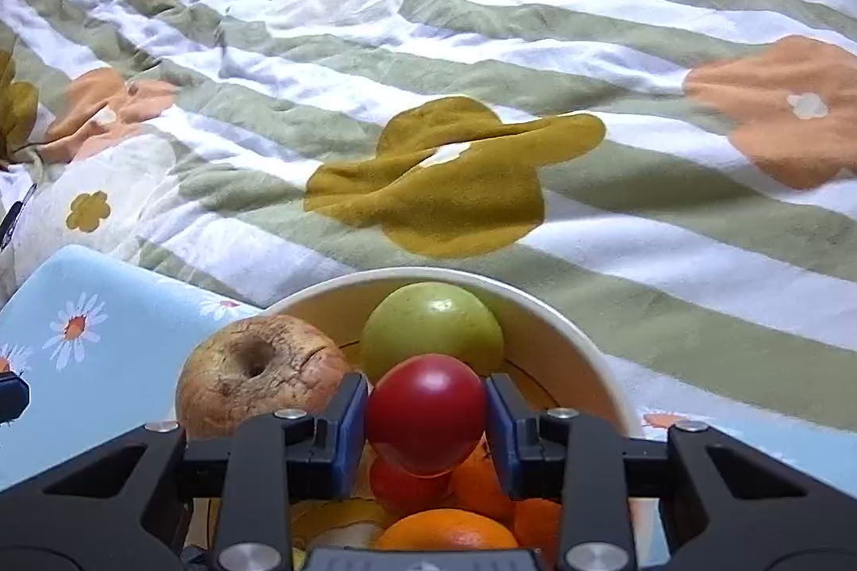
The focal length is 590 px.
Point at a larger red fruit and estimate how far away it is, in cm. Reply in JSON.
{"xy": [428, 409], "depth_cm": 13.0}
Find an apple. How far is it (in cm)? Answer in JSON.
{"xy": [423, 316], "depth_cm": 22.5}
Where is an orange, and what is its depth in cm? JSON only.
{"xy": [445, 527], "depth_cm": 17.4}
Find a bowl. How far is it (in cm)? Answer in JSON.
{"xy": [556, 366], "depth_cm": 22.8}
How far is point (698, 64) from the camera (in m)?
0.63
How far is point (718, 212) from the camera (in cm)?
49.8
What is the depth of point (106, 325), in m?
0.33
